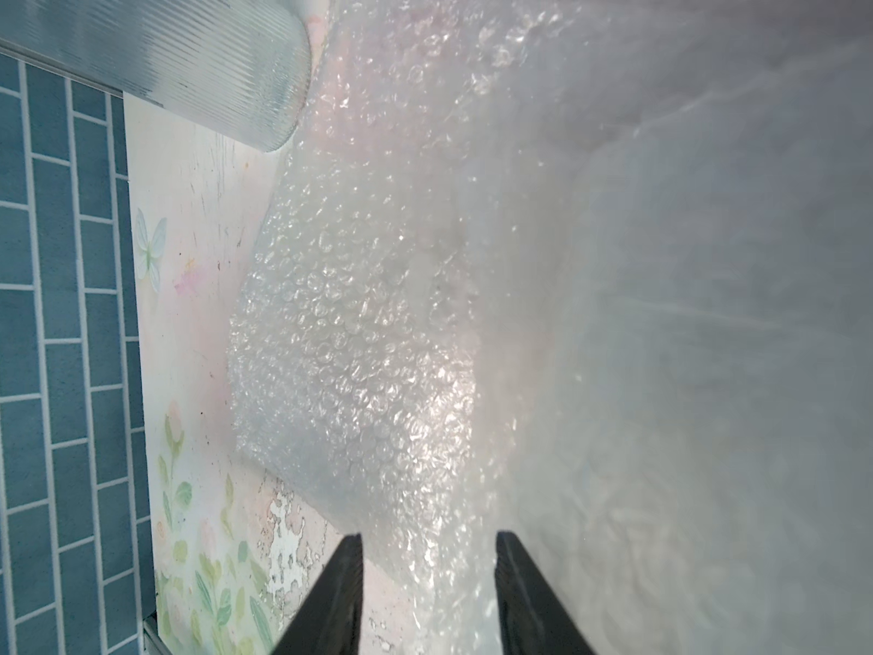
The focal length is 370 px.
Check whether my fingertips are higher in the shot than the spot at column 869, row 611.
Yes.

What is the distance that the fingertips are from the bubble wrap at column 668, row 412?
0.100 meters away.

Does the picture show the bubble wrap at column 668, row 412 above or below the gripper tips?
In the picture, the bubble wrap at column 668, row 412 is above the gripper tips.

